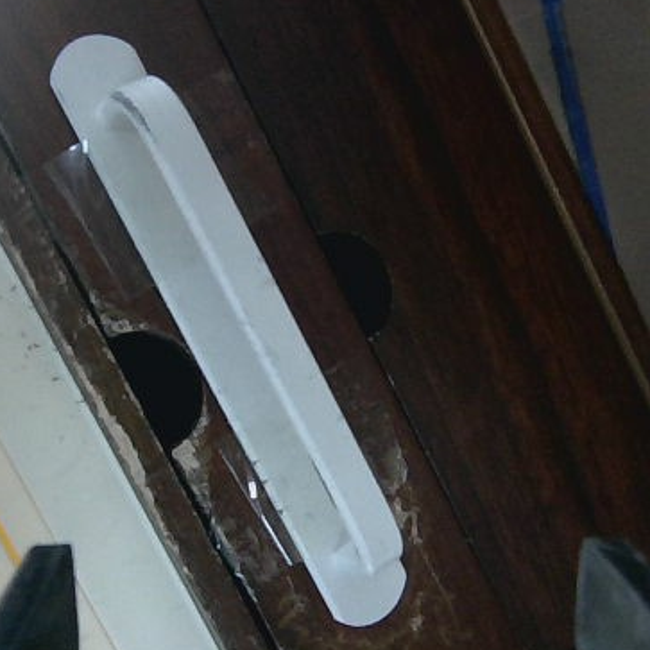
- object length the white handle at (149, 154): 8.1 inches
